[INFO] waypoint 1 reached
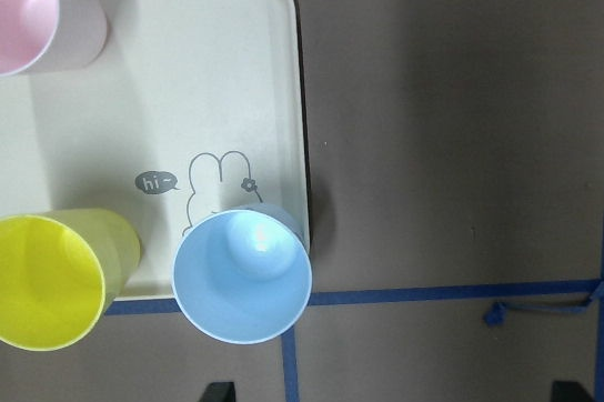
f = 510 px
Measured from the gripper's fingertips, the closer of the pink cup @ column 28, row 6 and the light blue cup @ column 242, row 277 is the light blue cup.
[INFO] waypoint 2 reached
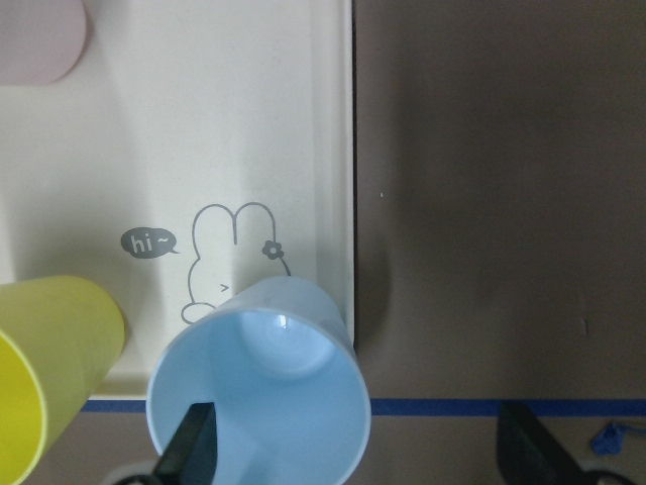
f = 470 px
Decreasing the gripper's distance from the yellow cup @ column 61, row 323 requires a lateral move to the left.
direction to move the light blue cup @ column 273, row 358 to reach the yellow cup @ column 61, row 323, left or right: left
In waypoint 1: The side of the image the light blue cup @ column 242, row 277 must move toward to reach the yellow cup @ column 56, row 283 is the left.
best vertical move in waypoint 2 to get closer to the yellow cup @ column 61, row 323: up
